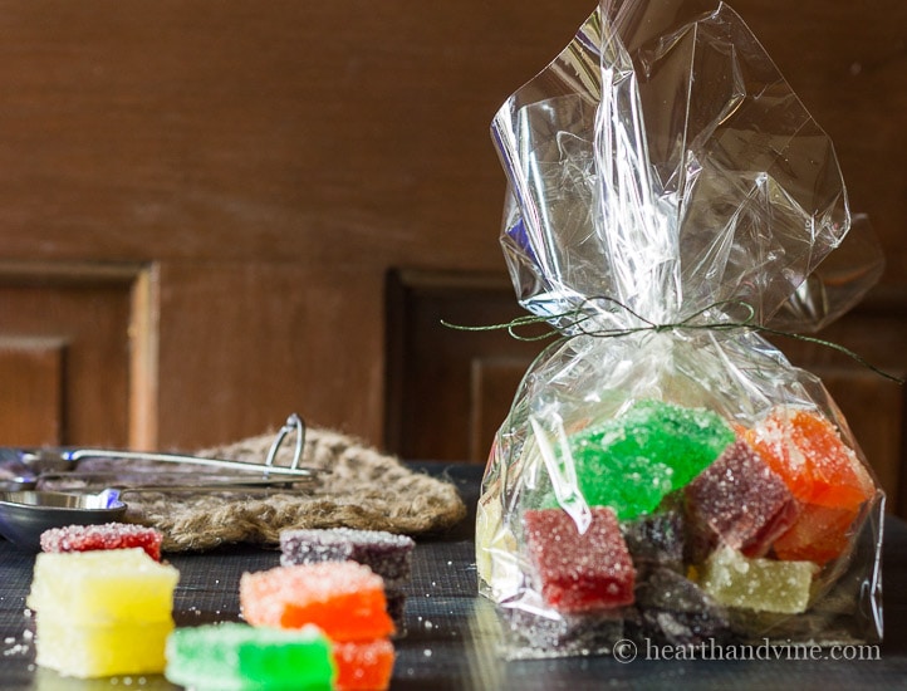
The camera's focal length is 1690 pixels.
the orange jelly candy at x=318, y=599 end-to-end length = 26 millimetres
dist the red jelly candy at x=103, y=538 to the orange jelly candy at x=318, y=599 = 70 millimetres
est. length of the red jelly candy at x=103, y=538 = 25 millimetres
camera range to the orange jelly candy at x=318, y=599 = 300 millimetres
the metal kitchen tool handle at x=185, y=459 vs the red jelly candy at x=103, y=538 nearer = the red jelly candy
